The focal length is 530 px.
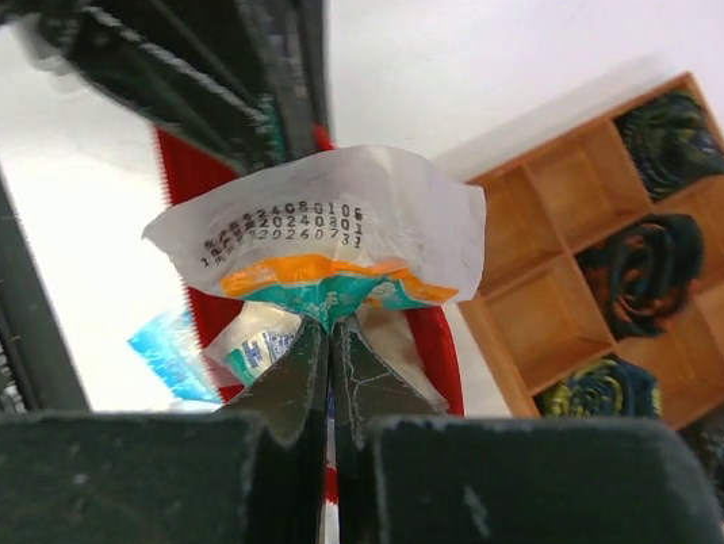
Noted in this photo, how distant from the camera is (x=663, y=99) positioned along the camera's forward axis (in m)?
0.428

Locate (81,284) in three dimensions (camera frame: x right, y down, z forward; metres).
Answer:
(-0.223, 0.010, 0.410)

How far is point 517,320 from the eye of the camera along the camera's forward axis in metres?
0.467

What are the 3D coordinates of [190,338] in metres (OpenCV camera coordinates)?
(-0.138, 0.054, 0.419)

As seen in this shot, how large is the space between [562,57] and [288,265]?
1.494 ft

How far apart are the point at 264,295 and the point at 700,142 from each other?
423 mm

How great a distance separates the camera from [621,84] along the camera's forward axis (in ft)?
1.614

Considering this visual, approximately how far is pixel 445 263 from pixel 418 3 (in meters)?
0.409

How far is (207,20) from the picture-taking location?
122mm

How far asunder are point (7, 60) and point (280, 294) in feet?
1.380

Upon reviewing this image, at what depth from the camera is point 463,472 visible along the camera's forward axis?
33 mm

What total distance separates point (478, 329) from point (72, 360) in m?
0.330

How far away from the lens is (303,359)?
0.103 m

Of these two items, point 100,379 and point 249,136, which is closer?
point 249,136

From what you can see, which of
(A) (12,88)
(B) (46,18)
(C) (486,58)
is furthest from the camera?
(C) (486,58)

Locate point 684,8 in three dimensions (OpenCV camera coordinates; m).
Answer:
(0.305, -0.250, 0.503)

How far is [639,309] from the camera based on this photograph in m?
0.422

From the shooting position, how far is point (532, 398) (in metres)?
0.436

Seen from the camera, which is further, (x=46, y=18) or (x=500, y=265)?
(x=500, y=265)

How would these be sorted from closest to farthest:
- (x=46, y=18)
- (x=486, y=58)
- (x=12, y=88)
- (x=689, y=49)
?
1. (x=46, y=18)
2. (x=12, y=88)
3. (x=486, y=58)
4. (x=689, y=49)

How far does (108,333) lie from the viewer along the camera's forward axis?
413 millimetres

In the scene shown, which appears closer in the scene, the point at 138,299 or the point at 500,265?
the point at 138,299

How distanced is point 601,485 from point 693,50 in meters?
0.601
